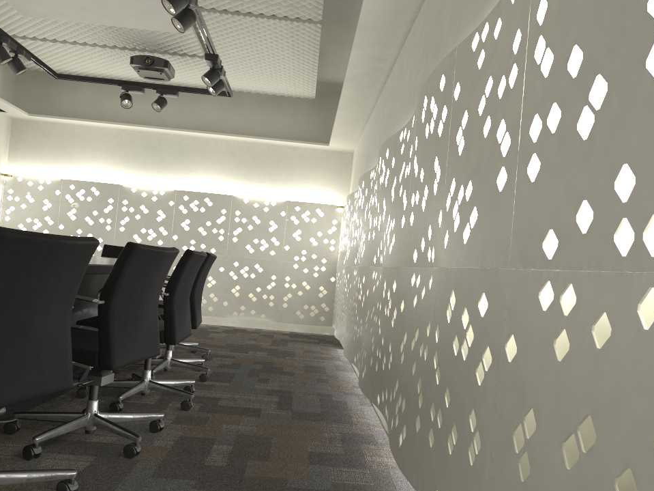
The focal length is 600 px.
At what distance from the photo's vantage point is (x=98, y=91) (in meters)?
6.60

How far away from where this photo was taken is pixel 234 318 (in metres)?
6.58

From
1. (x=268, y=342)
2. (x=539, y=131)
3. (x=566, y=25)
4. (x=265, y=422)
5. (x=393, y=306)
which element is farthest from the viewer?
(x=268, y=342)

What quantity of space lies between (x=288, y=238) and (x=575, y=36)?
5615mm

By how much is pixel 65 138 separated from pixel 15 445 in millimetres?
5097

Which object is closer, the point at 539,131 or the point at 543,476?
the point at 543,476

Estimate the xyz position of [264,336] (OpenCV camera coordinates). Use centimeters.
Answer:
(-62, 89, 596)

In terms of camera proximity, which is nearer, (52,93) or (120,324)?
(120,324)

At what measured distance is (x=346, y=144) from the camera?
6.29m

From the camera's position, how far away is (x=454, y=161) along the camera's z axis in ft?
5.47

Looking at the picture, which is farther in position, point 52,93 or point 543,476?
point 52,93

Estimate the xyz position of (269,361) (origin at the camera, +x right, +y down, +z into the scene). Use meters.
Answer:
(-0.43, 0.86, 4.47)

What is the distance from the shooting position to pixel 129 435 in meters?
2.15

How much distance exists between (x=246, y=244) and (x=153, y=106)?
76.3 inches

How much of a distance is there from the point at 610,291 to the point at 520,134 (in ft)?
1.47

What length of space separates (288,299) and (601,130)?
572 cm

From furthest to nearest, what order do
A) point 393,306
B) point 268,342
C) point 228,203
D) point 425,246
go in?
1. point 228,203
2. point 268,342
3. point 393,306
4. point 425,246

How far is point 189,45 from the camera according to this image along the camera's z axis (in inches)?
202

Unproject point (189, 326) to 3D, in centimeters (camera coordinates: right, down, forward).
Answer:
(-71, 42, 312)

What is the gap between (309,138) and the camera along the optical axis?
21.9ft

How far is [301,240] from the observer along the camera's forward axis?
21.3 feet

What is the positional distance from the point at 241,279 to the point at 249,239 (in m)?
0.44

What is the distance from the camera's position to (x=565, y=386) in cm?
89
